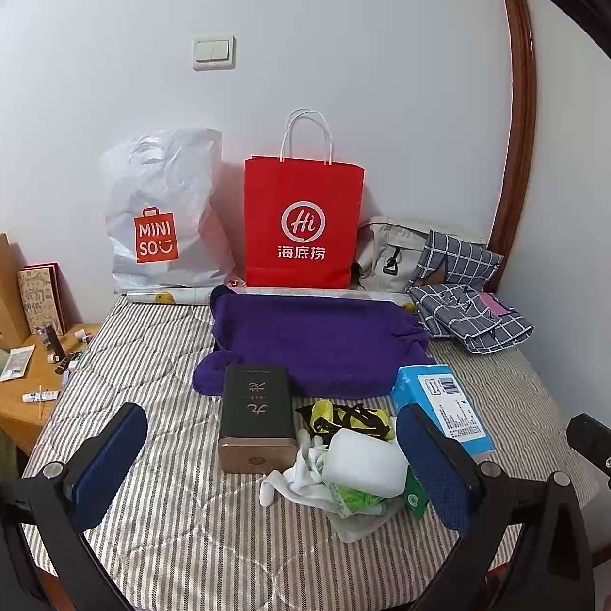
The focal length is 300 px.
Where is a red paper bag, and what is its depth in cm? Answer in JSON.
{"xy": [302, 207], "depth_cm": 53.8}
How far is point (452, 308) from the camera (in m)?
0.517
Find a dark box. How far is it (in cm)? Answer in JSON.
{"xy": [257, 437], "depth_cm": 28.1}
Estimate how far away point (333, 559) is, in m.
0.225
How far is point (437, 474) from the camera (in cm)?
7.3
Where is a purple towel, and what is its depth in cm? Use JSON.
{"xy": [338, 347], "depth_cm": 49.1}
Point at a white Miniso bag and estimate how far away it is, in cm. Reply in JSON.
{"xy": [168, 238], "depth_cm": 50.5}
